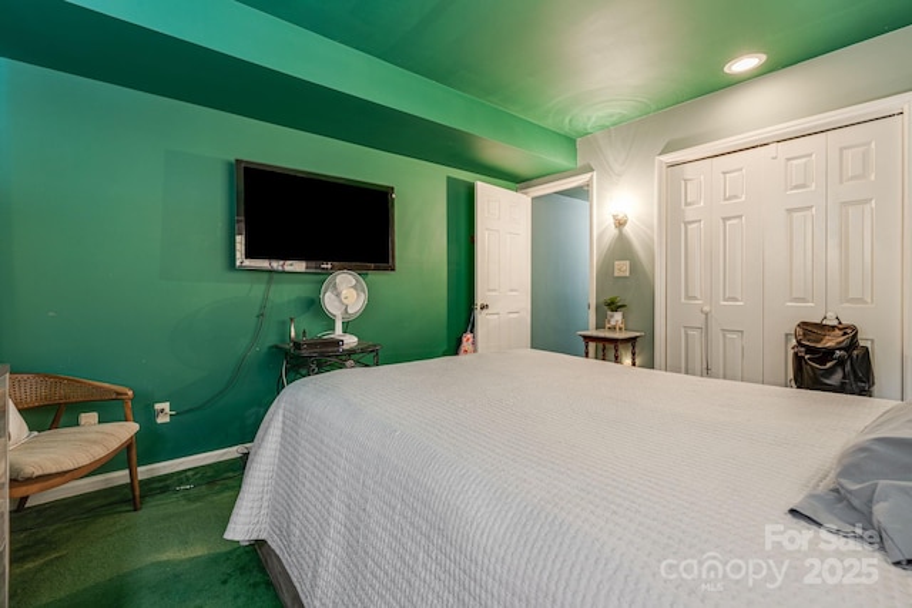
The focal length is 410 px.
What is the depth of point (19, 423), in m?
1.816
